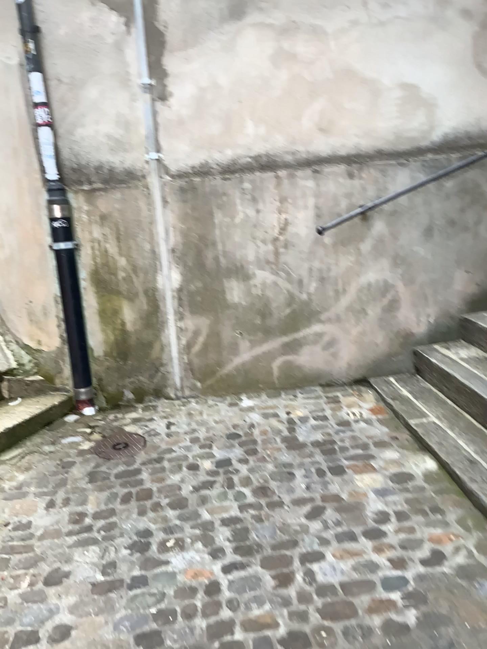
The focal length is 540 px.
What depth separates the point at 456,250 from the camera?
3236mm

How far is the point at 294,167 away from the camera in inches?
122

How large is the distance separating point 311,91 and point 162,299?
4.80ft

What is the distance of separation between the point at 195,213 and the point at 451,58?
67.5 inches

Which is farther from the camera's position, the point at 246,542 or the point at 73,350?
the point at 73,350

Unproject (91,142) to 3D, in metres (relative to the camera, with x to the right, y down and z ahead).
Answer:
(-0.85, -0.98, 3.03)

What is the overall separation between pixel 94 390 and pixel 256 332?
1021 millimetres

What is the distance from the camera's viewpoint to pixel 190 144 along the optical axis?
3064 mm

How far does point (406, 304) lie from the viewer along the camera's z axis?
3.27 metres

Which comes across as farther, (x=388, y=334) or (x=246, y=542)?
(x=388, y=334)

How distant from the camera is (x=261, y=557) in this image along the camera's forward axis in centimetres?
192

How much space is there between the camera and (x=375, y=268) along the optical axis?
3225mm

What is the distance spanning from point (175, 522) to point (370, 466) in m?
0.89

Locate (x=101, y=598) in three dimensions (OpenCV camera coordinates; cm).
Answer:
(-47, 94, 180)

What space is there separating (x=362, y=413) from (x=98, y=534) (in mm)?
1465

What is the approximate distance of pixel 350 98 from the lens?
309 cm

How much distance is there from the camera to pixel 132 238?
122 inches

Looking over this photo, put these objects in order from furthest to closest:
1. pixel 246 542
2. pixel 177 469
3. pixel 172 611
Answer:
1. pixel 177 469
2. pixel 246 542
3. pixel 172 611

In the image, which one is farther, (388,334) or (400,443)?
(388,334)

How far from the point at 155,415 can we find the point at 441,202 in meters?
2.07

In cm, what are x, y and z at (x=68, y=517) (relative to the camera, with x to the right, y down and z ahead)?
(-71, 81, 219)

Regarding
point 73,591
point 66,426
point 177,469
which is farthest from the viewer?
point 66,426

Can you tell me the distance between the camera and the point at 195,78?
3016 millimetres
